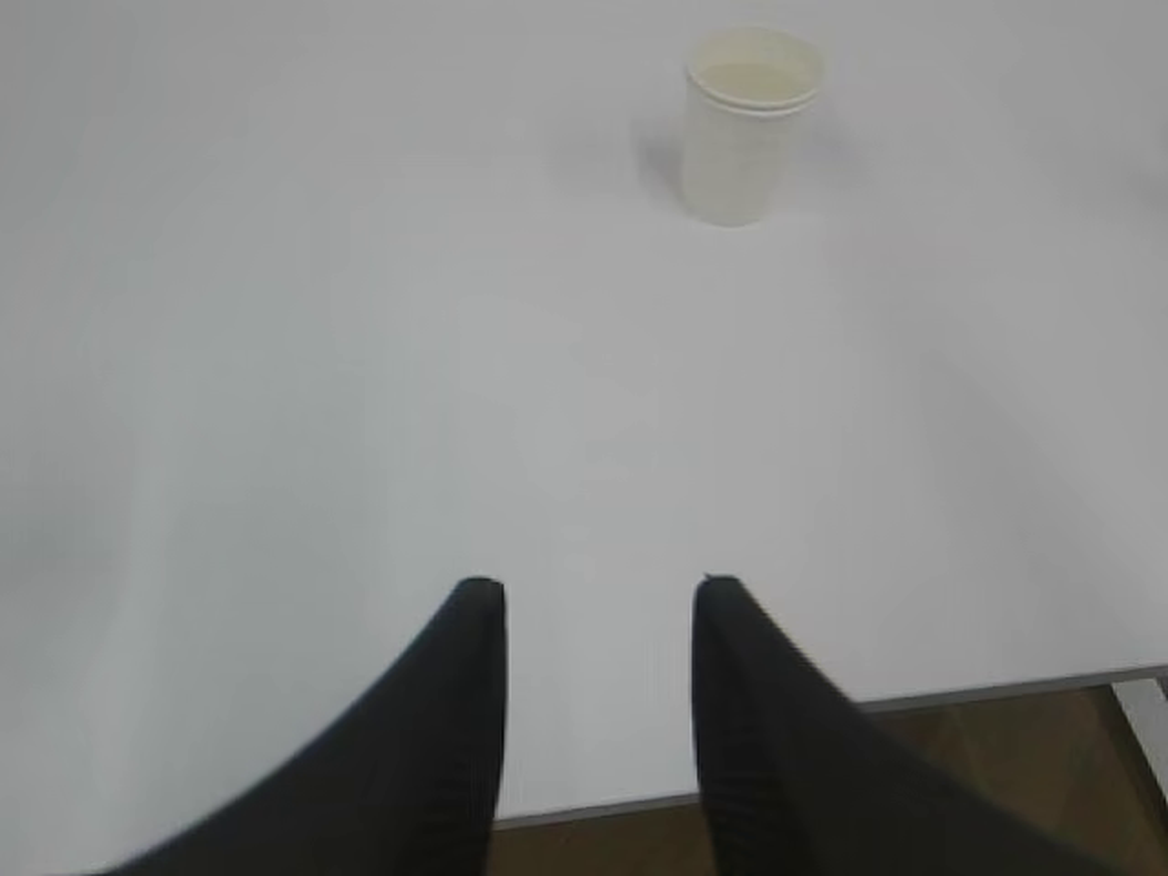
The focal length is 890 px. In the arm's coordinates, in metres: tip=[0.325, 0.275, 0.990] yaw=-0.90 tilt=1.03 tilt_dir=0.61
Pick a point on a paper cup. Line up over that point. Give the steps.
Paper cup: pixel (752, 77)
Where the gripper would land: below the image
Offset right in the image ≈ 0.101 m
Offset up in the image ≈ 0.387 m
Image right, in the arm's axes = (cos(yaw), sin(yaw)) = (cos(-0.90), sin(-0.90)) = (0.622, -0.783)
Image up, in the arm's axes = (-sin(yaw), cos(yaw)) = (0.783, 0.622)
Move = offset right * image right + offset up * image up = 0.101 * (0.622, -0.783) + 0.387 * (0.783, 0.622) = (0.366, 0.162) m
Target = tip + move = (0.325, 0.275) + (0.366, 0.162) = (0.691, 0.437) m
Distance to move = sqrt(0.366^2 + 0.162^2) = 0.400 m
Already lined up (within 0.02 m)? 0.400 >= 0.02, so no
